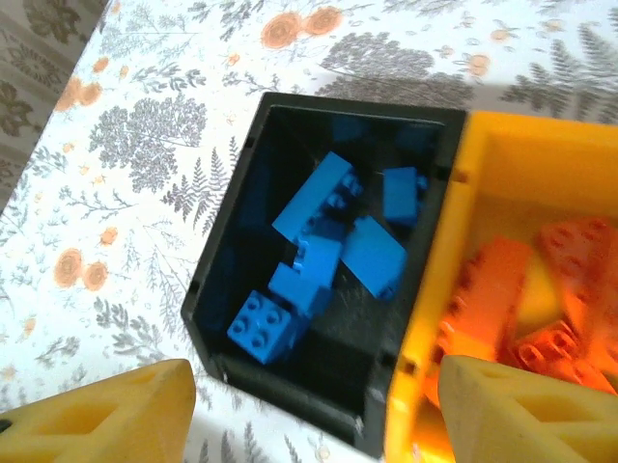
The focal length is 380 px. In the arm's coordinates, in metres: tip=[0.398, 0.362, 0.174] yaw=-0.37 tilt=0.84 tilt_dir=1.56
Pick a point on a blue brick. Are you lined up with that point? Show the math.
Blue brick: at (374, 256)
Where the gripper would land, going straight down: (382, 368)
Offset right in the picture ≈ -0.009 m
Offset up in the picture ≈ 0.061 m
Picture right, in the arm's axes = (cos(yaw), sin(yaw)) = (cos(-0.37), sin(-0.37)) = (0.932, -0.362)
Picture up, in the arm's axes = (-sin(yaw), cos(yaw)) = (0.362, 0.932)
Move = offset right * picture right + offset up * picture up = -0.009 * (0.932, -0.362) + 0.061 * (0.362, 0.932) = (0.014, 0.060) m
New position = tip + move = (0.398, 0.362) + (0.014, 0.060) = (0.412, 0.422) m
Length of the move = sqrt(0.014^2 + 0.060^2) = 0.062 m
Lined up (within 0.02 m)? 0.062 >= 0.02, so no
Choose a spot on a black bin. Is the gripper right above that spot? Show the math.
Black bin: at (333, 381)
Where the gripper would land, going straight down: (382, 368)
Offset right in the picture ≈ -0.048 m
Offset up in the picture ≈ -0.009 m
Picture right, in the arm's axes = (cos(yaw), sin(yaw)) = (cos(-0.37), sin(-0.37)) = (0.932, -0.362)
Picture up, in the arm's axes = (-sin(yaw), cos(yaw)) = (0.362, 0.932)
Move = offset right * picture right + offset up * picture up = -0.048 * (0.932, -0.362) + (-0.009) * (0.362, 0.932) = (-0.048, 0.009) m
New position = tip + move = (0.398, 0.362) + (-0.048, 0.009) = (0.350, 0.371) m
Length of the move = sqrt((-0.048)^2 + 0.009^2) = 0.049 m
Lined up (within 0.02 m)? 0.049 >= 0.02, so no
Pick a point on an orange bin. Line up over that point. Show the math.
Orange bin: at (526, 173)
Where the gripper would land, going straight down: (382, 368)
Offset right in the picture ≈ 0.077 m
Offset up in the picture ≈ 0.092 m
Picture right, in the arm's axes = (cos(yaw), sin(yaw)) = (cos(-0.37), sin(-0.37)) = (0.932, -0.362)
Picture up, in the arm's axes = (-sin(yaw), cos(yaw)) = (0.362, 0.932)
Move = offset right * picture right + offset up * picture up = 0.077 * (0.932, -0.362) + 0.092 * (0.362, 0.932) = (0.105, 0.058) m
New position = tip + move = (0.398, 0.362) + (0.105, 0.058) = (0.503, 0.420) m
Length of the move = sqrt(0.105^2 + 0.058^2) = 0.120 m
Lined up before the move (within 0.02 m)? 0.120 >= 0.02, so no
